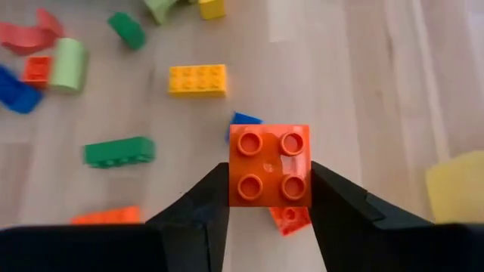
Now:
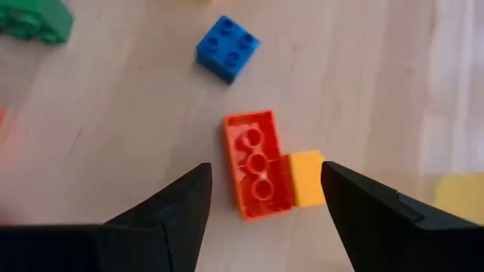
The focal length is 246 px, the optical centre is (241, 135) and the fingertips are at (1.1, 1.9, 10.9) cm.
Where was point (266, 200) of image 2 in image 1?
[293, 221]
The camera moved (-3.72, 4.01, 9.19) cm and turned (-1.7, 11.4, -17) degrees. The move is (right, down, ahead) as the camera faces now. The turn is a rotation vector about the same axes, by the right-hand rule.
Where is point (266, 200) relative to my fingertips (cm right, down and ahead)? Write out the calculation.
In image 1: (293, 221)
Lens distortion: small
Corrected for the turn = (293, 221) rotated by (1.7, -11.4, 17) degrees = (218, 216)
Disparity in x = 218 - 266 = -48 px
Pixels from centre = 218 - 241 = -23 px
Depth = (focal length * move right - pixels from centre * move ahead) / disparity = (246 * (-3.72) - (-23) * 9.19) / (-48) = (-915.12 - (-211.37)) / (-48) = -703.75 / (-48) = 14.7 cm
Right of the camera = (x - centre x) * depth / focal length = (266 - 241) * 14.7 / 246 = 1.5 cm
Down from the camera = (y - centre y) * depth / focal length = (200 - 135) * 14.7 / 246 = 3.9 cm
From the fingertips = (right, down, depth) - fingertips = (1.5, 3.9, 14.7) - (1.1, 1.9, 10.9) = (0.4, 2.0, 3.8) cm
Would the fingertips close on that exact spot? no
